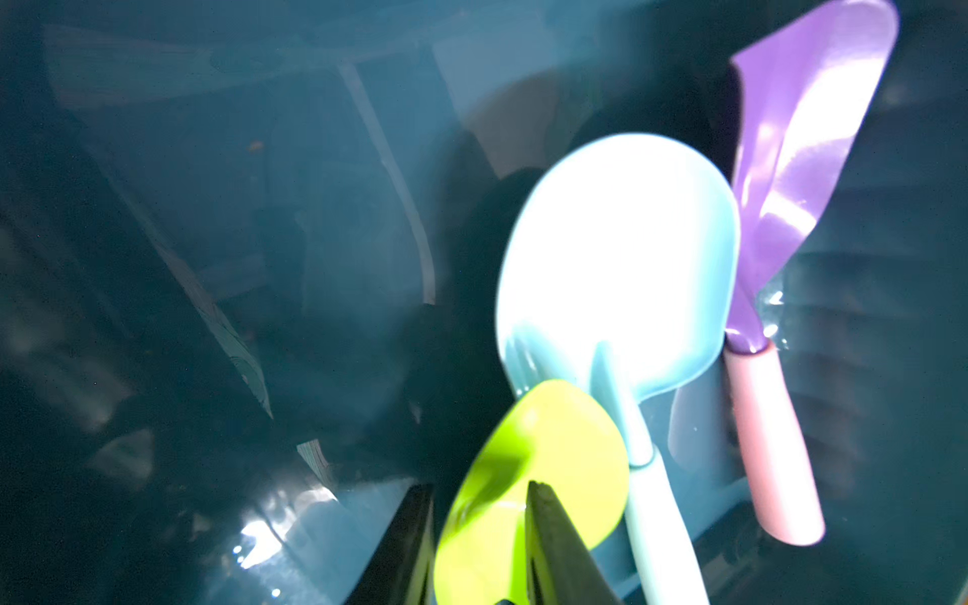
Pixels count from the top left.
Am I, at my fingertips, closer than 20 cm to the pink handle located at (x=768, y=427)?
Yes
